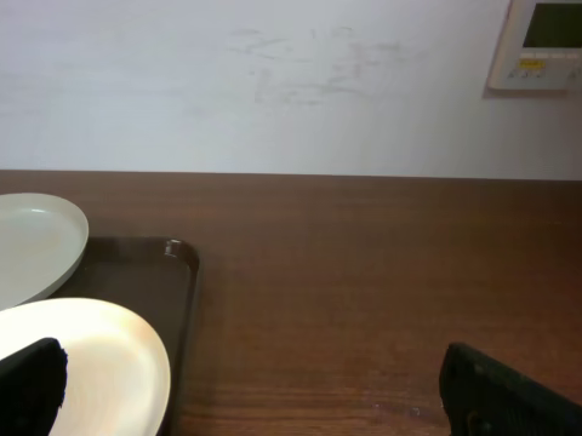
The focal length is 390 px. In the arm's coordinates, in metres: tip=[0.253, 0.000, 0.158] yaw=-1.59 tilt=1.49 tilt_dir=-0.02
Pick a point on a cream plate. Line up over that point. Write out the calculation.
Cream plate: at (109, 351)
Where the gripper would land: below the image
Gap right in the image ~ -0.110 m
Gap up in the image ~ 0.148 m
Image right, in the arm's axes = (cos(yaw), sin(yaw)) = (cos(-1.59), sin(-1.59)) = (-0.019, -1.000)
Image up, in the arm's axes = (-sin(yaw), cos(yaw)) = (1.000, -0.019)
Move = gap right * image right + gap up * image up = -0.110 * (-0.019, -1.000) + 0.148 * (1.000, -0.019) = (0.150, 0.107) m
Target = tip + move = (0.253, 0.000) + (0.150, 0.107) = (0.403, 0.107) m
Length of the move = sqrt(0.150**2 + 0.107**2) = 0.184 m
Lined up before the move (within 0.02 m)? 0.184 >= 0.02, so no
